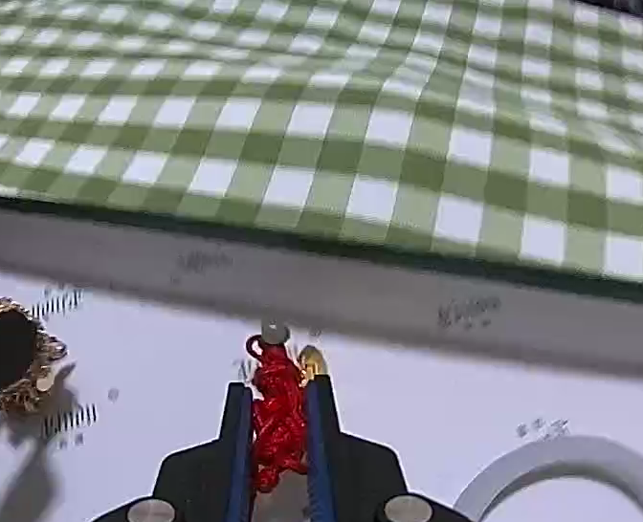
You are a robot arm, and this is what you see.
The point at 580,415 lies at roughly 14.4 cm from the camera.
The straight-line distance between the point at 585,68 and the point at 157,110 is 21.2 cm.
The distance from the camera to the point at 399,97 is 20.8 cm.
In this image, the depth of the point at 157,110 is roughly 22.6 cm.
